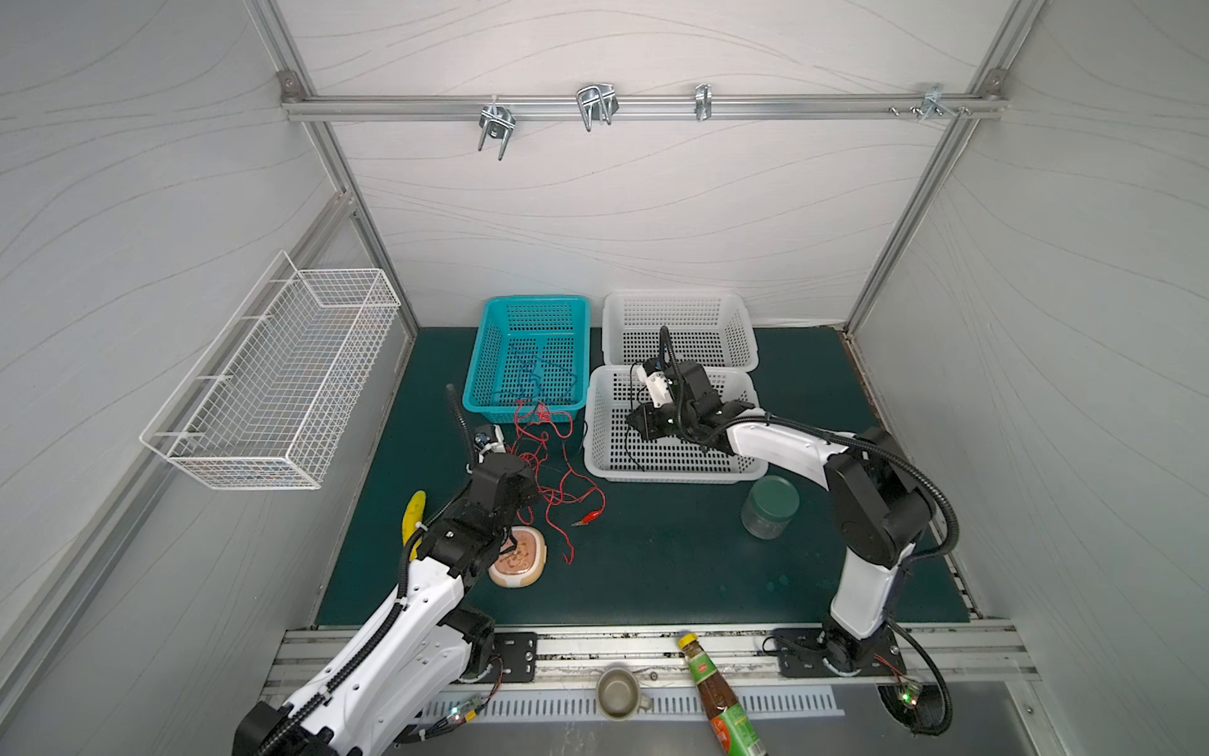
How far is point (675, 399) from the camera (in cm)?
76.4
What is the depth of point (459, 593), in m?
0.544
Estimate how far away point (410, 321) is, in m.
1.229
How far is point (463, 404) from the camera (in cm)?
96.4
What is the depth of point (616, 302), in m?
1.180
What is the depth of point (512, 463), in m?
0.634
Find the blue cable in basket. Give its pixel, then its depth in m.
(545, 377), 1.134 m
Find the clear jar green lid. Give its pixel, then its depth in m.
(770, 506), 0.815 m
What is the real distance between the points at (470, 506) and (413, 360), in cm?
69.1
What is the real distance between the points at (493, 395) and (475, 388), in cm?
7.8
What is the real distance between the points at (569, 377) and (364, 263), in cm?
54.5
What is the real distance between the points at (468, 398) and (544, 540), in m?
0.333
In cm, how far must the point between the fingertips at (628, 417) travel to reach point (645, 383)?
10.3
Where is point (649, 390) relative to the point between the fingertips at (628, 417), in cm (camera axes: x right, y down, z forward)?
3.7, -5.7, -7.8
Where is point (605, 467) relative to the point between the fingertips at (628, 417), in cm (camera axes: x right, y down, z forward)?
-4.8, 10.9, 3.6
